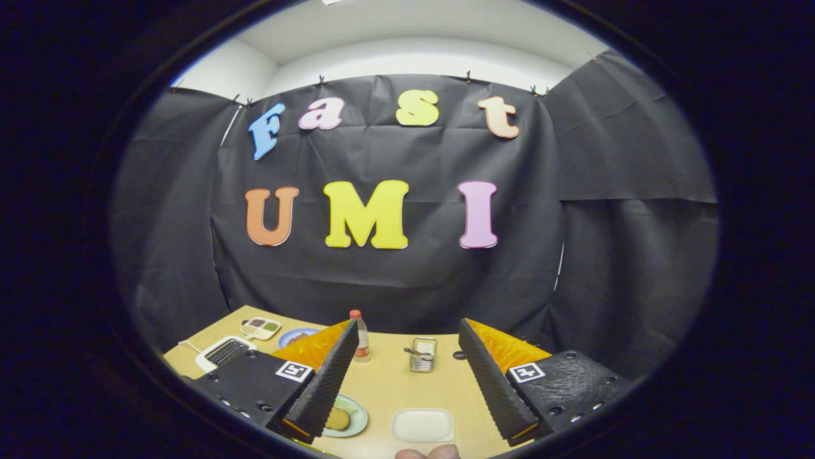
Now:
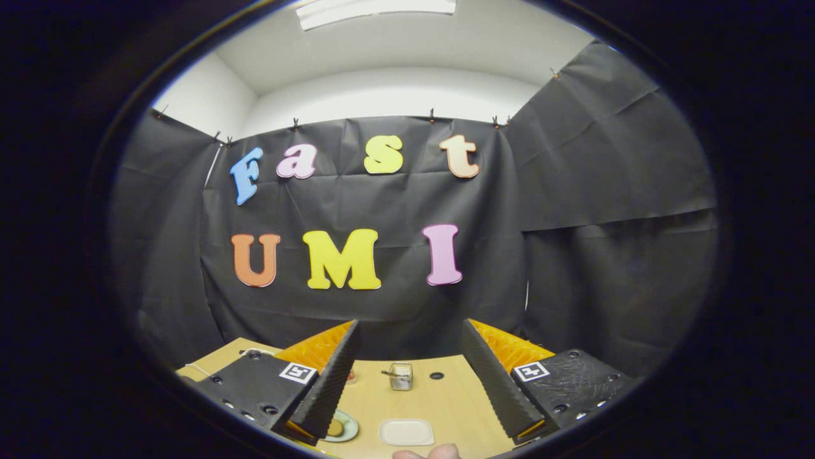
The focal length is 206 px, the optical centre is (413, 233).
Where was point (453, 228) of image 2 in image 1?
[491, 187]
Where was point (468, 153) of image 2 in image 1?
[508, 114]
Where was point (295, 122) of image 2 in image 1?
[321, 79]
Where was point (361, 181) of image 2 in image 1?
[392, 132]
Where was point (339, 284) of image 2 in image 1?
[360, 242]
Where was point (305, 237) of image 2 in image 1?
[327, 189]
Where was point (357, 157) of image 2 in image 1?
[388, 108]
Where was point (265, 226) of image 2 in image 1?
[283, 179]
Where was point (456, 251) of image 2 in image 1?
[493, 212]
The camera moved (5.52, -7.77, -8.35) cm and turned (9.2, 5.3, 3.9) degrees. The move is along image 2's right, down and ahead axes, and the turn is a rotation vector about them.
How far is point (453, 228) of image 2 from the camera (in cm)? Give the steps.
Match in image 1: (491, 187)
Lens distortion: too large to triangulate
Estimated depth ≈ 94.1 cm
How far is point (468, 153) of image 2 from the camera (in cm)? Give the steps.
Match in image 1: (508, 114)
Lens distortion: too large to triangulate
Estimated depth ≈ 98.7 cm
